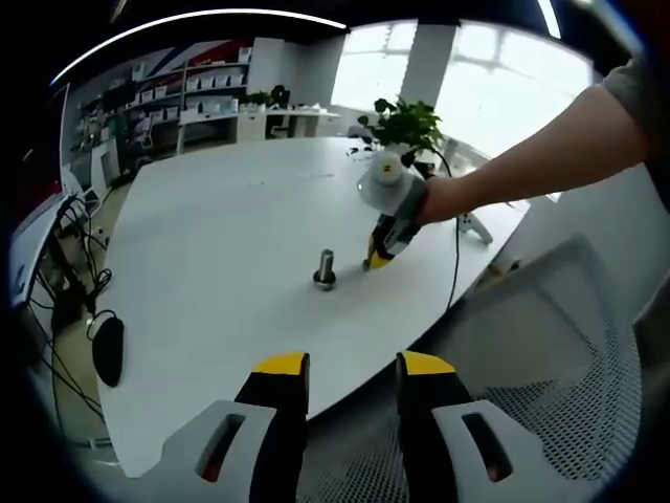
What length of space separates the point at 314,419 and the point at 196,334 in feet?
0.637

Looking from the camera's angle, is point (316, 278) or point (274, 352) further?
point (316, 278)

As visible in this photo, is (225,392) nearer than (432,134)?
Yes

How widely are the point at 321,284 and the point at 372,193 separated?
160 millimetres

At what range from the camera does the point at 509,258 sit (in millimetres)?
1980

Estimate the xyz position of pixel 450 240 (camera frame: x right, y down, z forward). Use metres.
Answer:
(0.277, -0.041, 0.560)

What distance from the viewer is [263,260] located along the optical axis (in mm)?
377

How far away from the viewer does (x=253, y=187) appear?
591mm

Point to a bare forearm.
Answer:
(534, 157)

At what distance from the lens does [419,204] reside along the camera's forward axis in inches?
11.39

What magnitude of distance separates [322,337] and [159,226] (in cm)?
46.8

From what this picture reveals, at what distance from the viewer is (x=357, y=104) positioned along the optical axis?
11.195 feet

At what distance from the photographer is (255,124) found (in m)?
2.443

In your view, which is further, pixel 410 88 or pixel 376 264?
pixel 410 88

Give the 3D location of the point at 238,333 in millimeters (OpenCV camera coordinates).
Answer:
(-151, 106, 263)

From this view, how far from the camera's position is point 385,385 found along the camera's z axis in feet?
0.833

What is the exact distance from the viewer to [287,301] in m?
0.323

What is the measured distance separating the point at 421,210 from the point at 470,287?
0.261m
